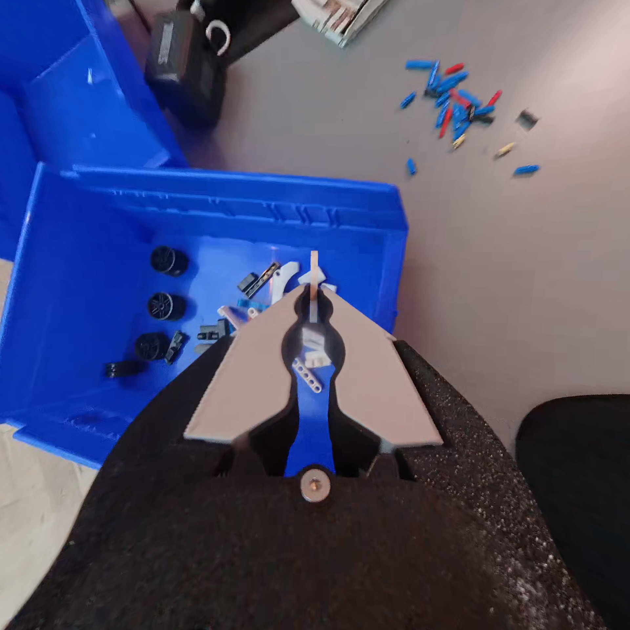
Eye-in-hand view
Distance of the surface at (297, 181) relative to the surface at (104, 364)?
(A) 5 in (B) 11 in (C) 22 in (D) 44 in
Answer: B
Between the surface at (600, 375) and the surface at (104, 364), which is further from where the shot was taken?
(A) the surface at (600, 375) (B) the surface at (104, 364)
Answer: B
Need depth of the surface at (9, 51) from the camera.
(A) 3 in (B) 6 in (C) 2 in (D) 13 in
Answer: D
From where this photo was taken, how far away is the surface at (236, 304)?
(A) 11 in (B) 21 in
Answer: A
